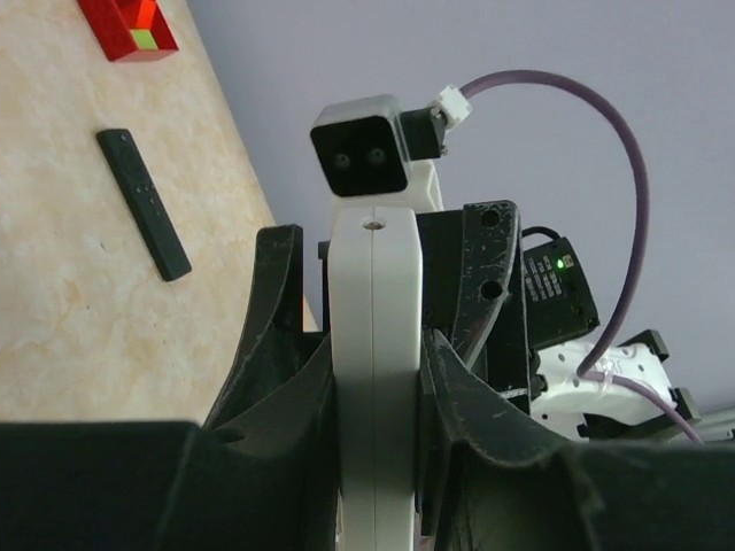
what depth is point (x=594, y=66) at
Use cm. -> Its depth is about 70.4 cm.
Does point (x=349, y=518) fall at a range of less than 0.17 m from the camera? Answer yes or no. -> yes
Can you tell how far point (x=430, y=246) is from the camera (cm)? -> It's about 22.0 cm away.
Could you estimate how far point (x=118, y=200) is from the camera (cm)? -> Roughly 46.2 cm.
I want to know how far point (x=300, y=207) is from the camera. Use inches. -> That's 32.8 in.
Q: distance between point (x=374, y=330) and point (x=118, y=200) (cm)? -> Roughly 43.3 cm in a straight line.
